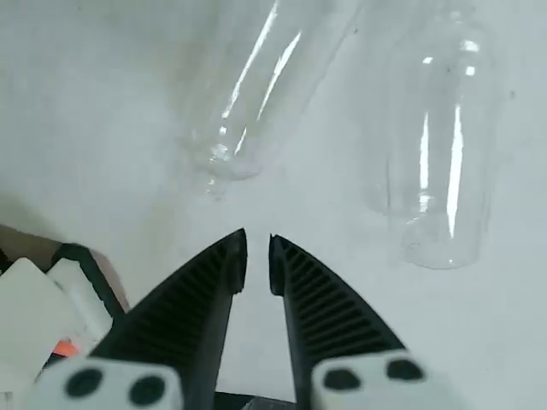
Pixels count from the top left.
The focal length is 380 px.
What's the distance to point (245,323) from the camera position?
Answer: Approximately 23.6 centimetres
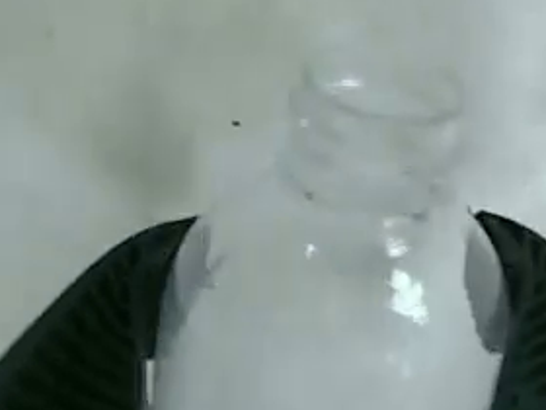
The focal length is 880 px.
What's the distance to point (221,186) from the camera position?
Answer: Approximately 13.0 centimetres
